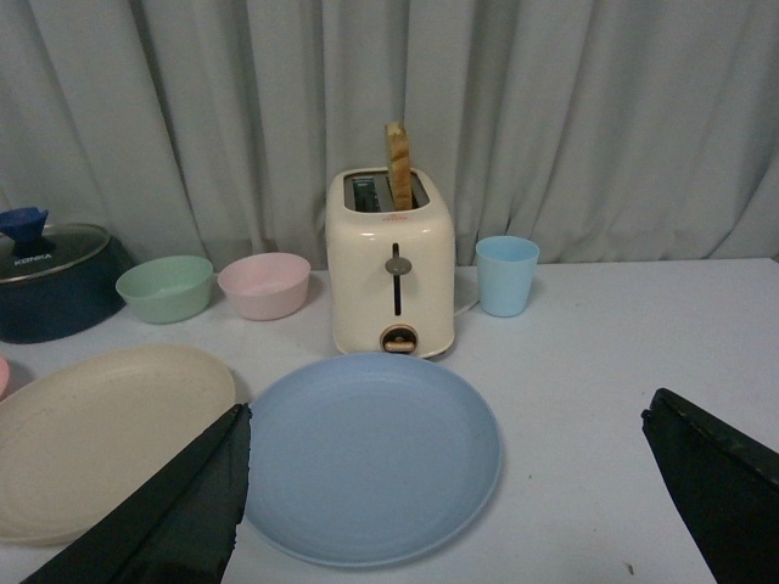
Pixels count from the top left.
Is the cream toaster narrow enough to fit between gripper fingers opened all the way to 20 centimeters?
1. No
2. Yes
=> 2
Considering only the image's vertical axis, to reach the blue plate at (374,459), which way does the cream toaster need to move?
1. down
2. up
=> 1
